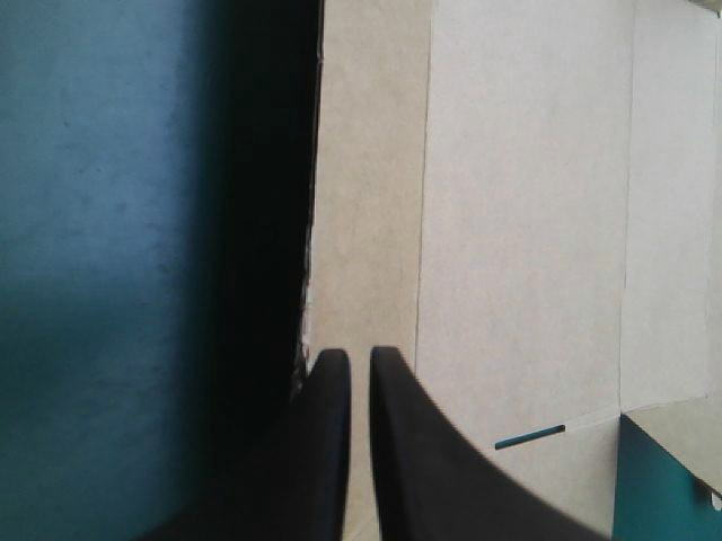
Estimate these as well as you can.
How far is the box at 519,225 from me, looking through this camera?

29.6cm

Is the spot at 615,475 nearer the camera than the spot at 137,294, or is it the reverse?

The spot at 137,294

Which lies at a shorter distance from the camera: the spot at 599,152 or the spot at 89,185?

The spot at 89,185

What is the distance between the camera and the spot at 719,256?

43.4cm

Say the depth of the spot at 219,98.

19.6cm

What's the length of the vector from the box at 519,225 to the spot at 137,294?

19.7cm

Looking at this photo, what's the depth of the spot at 627,67?

36.2cm

